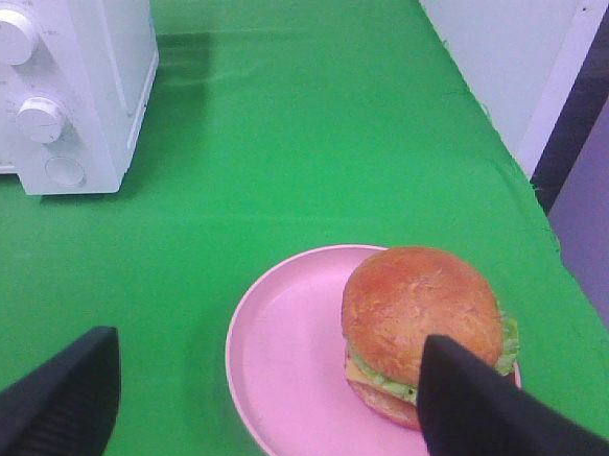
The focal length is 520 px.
1. Quick sanity check: is the plate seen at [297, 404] closer than 20 centimetres to the end effector tips?
no
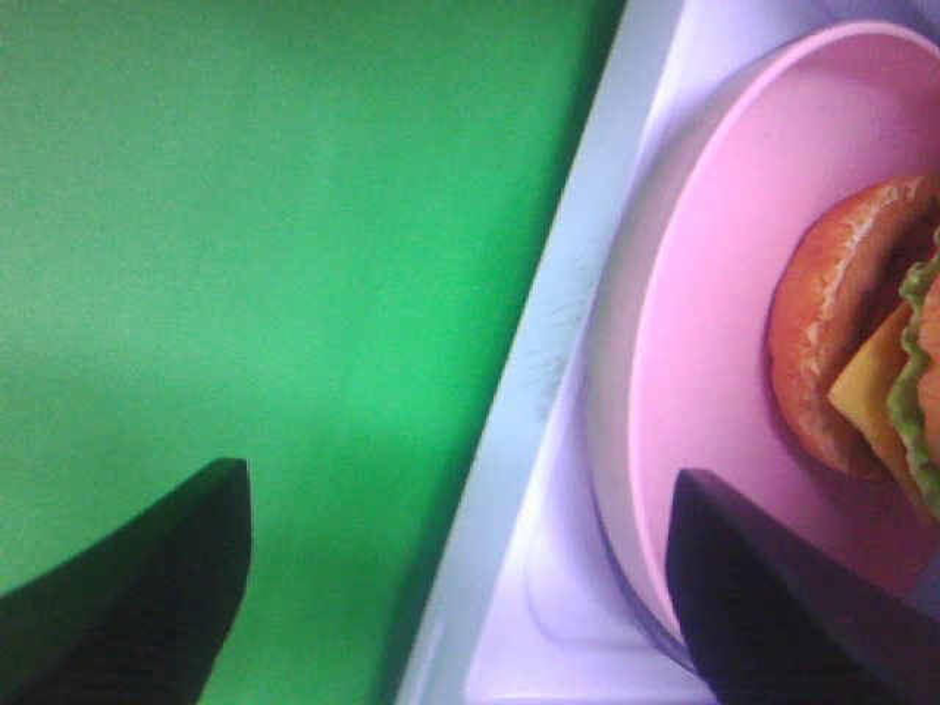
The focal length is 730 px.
2. Quick sanity check: is the plate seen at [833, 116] closer than 50 centimetres to the end effector tips?
yes
